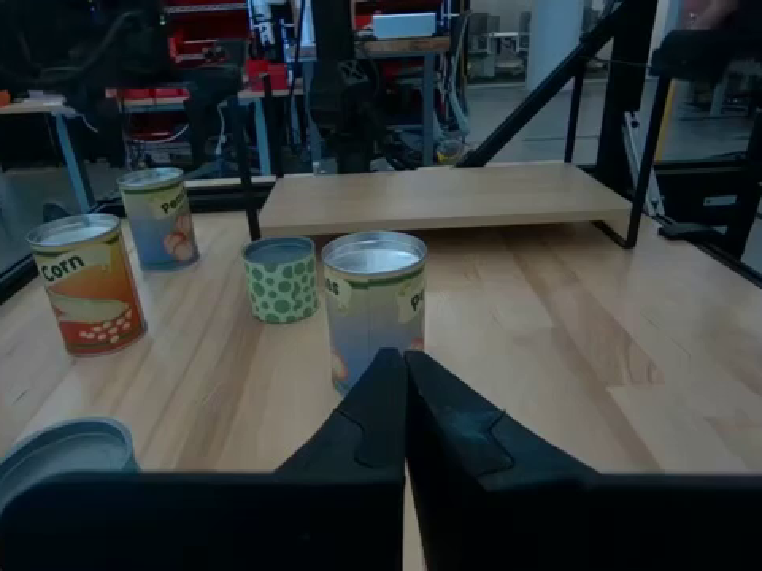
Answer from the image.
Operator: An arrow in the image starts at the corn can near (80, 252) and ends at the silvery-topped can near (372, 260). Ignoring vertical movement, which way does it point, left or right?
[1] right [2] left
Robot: [1] right
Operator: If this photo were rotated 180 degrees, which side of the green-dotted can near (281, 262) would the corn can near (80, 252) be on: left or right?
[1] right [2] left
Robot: [1] right
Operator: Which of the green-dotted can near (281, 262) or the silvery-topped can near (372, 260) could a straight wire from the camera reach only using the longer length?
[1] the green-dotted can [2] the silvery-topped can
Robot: [1] the green-dotted can
